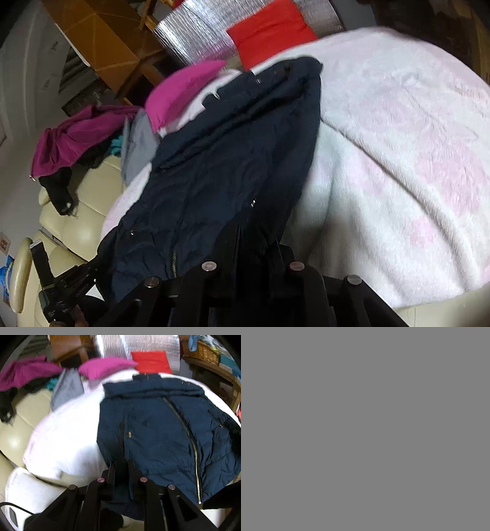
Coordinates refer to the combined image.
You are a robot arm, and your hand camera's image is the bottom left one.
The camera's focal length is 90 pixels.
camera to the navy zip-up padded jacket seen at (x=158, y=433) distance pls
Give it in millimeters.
~197 millimeters
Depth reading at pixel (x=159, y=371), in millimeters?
~656 millimeters
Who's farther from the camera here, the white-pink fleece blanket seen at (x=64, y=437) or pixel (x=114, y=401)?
pixel (x=114, y=401)
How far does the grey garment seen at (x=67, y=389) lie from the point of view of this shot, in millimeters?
~501 millimeters
